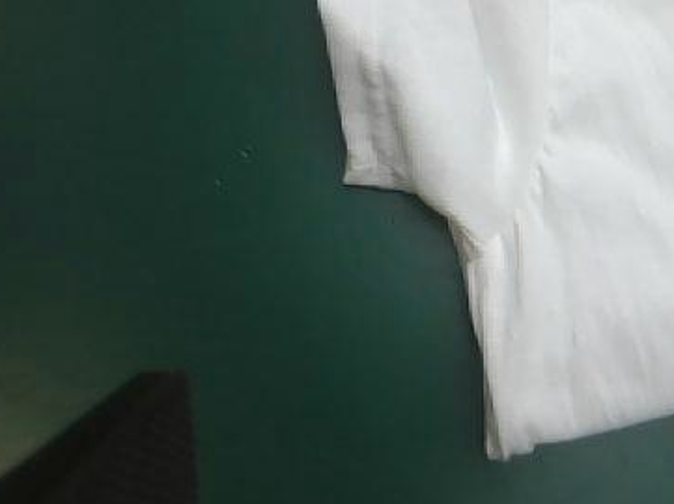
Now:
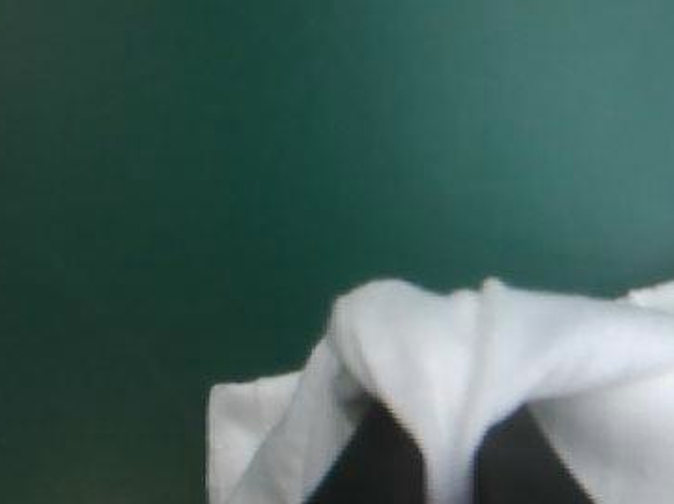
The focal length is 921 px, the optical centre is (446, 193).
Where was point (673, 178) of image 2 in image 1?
out of view
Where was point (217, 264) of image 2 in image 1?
out of view
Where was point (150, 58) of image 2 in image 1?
out of view
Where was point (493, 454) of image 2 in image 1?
on the gripper
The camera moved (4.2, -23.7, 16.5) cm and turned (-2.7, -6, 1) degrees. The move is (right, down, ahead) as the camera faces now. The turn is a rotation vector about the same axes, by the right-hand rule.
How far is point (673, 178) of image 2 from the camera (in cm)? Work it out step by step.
In image 1: out of view, so can't triangulate
Depth ≈ 18.2 cm
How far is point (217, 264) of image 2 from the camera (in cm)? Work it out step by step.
In image 1: out of view, so can't triangulate
Depth ≈ 18.7 cm
